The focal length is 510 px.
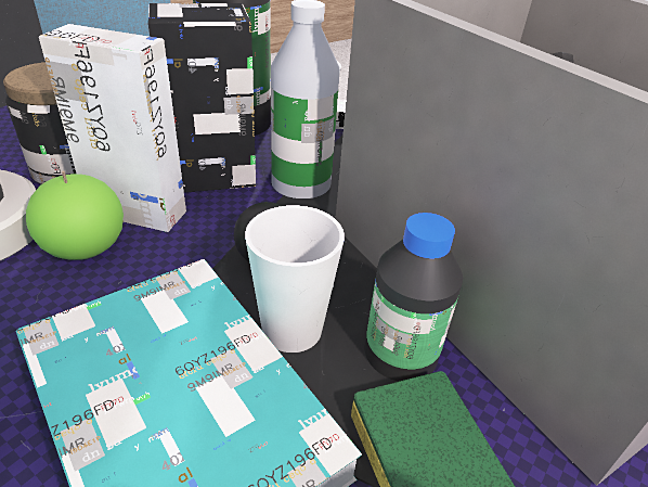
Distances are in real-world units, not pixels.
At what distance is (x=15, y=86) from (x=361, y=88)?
0.33 m

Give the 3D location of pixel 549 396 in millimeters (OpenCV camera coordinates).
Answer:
(145, 98, 328)

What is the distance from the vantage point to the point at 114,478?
0.27m

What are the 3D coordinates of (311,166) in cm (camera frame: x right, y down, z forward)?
(-1.3, -7.9, 52.2)

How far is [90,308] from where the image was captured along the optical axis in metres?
0.36

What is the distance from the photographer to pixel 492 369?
1.208 ft

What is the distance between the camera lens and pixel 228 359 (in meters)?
0.34

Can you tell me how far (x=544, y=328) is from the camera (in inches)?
12.40

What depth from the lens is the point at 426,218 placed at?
1.059 ft

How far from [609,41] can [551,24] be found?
58mm

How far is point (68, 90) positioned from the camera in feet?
1.38

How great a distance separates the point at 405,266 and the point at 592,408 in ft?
0.45

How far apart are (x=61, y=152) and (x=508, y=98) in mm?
425

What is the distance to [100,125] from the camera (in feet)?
1.43

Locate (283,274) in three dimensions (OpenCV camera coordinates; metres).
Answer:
(-0.026, 0.020, 0.323)

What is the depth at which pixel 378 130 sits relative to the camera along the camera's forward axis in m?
0.40

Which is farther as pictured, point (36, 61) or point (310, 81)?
point (36, 61)

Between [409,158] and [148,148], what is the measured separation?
0.22 meters

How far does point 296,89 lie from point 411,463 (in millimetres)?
330
